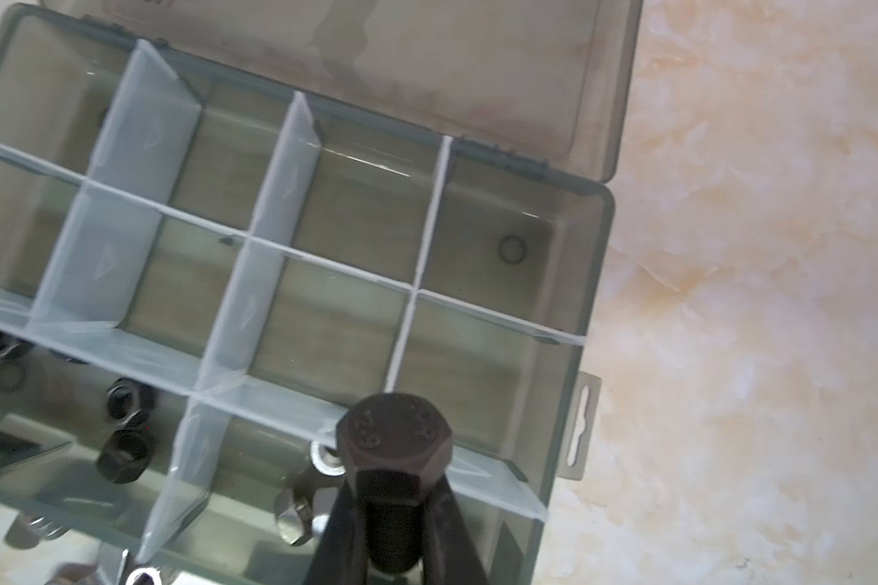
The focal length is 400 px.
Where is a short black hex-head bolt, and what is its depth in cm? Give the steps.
Position in the image: (393, 432)
Edge pixels: (354, 494), (448, 465)
Span in pixels = sqrt((448 - 354)^2 + (494 - 465)^2) = 98 px
Actual span: about 1.9 cm
Depth = focal length * actual span / span in pixels = 400 * 1.9 / 98 = 7.8 cm
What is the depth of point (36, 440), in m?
0.199
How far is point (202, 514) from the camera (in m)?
0.198
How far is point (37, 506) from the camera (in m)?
0.165
